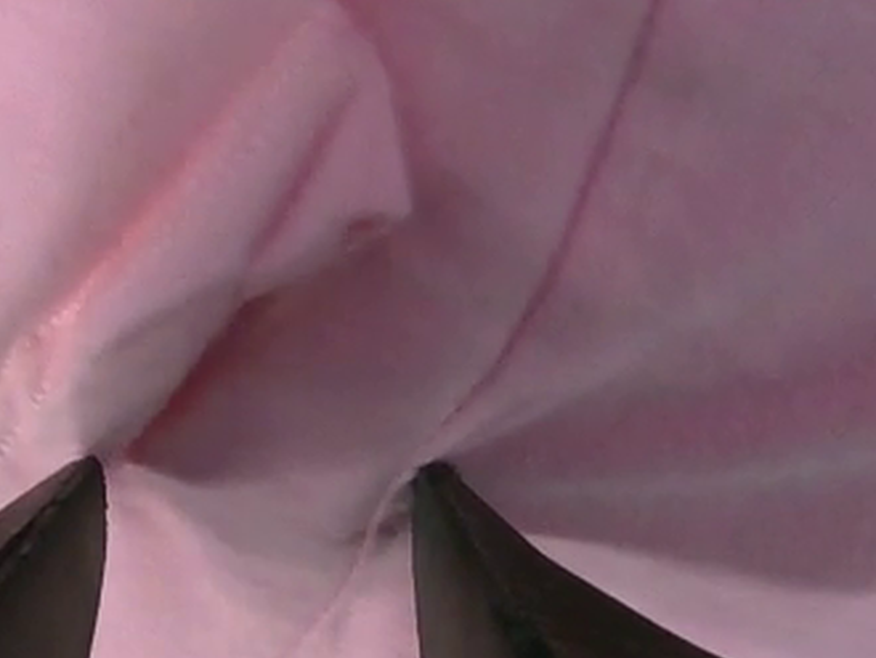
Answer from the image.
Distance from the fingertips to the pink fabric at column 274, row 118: 0.053 meters.
